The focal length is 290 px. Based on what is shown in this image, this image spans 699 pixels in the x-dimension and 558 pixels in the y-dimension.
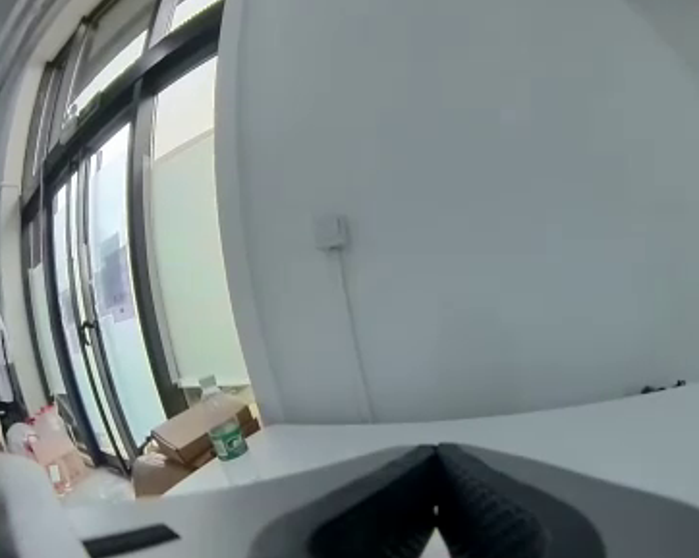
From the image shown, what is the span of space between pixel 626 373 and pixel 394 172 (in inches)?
31.85

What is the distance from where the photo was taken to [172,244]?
58.01 inches

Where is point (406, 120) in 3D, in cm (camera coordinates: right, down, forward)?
(12.8, -41.2, 70.1)

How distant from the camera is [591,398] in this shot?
53.4 centimetres

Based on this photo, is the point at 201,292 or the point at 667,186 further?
the point at 201,292

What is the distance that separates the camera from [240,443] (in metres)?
0.537

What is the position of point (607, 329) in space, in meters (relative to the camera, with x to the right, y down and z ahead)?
(0.621, 0.122, 0.524)

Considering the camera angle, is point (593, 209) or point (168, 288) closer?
point (593, 209)

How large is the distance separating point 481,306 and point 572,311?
0.232 metres

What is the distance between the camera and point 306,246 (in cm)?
82.3

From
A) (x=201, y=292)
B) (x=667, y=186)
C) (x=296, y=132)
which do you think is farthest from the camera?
(x=201, y=292)

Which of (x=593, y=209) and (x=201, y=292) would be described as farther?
(x=201, y=292)

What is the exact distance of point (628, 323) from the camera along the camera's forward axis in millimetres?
499

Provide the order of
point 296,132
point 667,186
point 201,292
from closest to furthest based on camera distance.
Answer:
point 667,186
point 296,132
point 201,292

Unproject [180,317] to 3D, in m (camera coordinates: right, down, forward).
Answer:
(-0.868, 0.183, 1.480)

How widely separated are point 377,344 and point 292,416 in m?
0.374

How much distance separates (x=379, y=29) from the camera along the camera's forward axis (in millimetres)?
717

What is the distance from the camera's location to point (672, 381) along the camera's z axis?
1.432 feet

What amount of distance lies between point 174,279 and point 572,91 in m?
1.780

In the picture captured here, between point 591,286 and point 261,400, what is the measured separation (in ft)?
3.258

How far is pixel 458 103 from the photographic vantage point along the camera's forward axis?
0.648m

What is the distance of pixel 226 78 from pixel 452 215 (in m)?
0.890

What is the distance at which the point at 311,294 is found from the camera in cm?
82.4
